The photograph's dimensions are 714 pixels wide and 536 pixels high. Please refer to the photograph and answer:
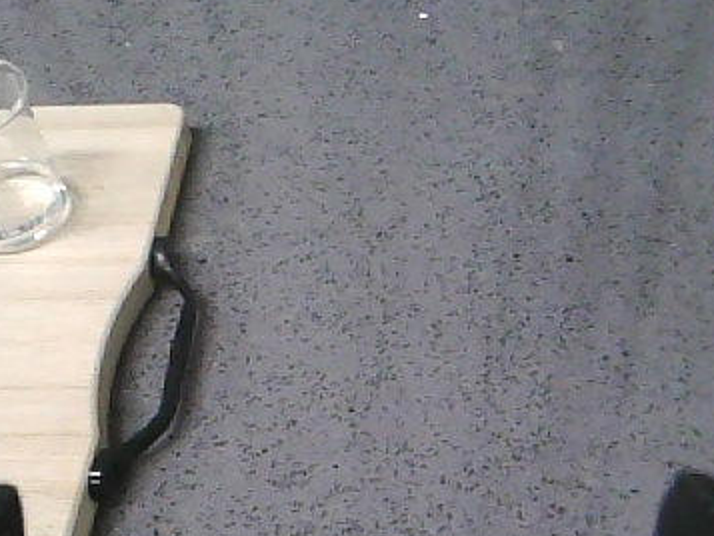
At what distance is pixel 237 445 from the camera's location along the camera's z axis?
34.0 centimetres

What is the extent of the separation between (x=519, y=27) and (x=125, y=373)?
0.267m

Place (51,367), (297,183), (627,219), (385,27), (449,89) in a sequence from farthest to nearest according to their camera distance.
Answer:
(385,27)
(449,89)
(297,183)
(627,219)
(51,367)

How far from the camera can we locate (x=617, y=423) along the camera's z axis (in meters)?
0.336

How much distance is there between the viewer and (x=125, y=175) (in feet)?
1.361

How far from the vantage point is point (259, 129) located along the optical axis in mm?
458

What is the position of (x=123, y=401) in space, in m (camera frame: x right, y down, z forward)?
(-0.085, 0.049, 0.356)

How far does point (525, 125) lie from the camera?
0.445 meters

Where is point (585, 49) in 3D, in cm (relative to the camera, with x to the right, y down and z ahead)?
(11.1, -10.6, 48.0)

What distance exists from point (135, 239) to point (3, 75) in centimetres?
7.8

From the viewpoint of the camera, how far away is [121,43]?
515mm

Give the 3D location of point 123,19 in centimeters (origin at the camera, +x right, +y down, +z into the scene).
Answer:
(-12.6, -13.4, 53.0)

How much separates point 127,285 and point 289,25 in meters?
0.202

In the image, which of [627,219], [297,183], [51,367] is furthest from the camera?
[297,183]

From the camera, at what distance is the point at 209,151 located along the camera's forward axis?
45.0 centimetres

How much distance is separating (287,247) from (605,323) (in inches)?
5.14

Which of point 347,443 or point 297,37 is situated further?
point 297,37

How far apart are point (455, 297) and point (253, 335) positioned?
0.079 metres

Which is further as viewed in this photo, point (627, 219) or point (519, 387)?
point (627, 219)

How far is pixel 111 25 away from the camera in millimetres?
527

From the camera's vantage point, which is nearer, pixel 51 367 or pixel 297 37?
pixel 51 367

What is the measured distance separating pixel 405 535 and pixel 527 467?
0.156 feet

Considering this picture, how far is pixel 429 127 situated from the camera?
45.0 cm
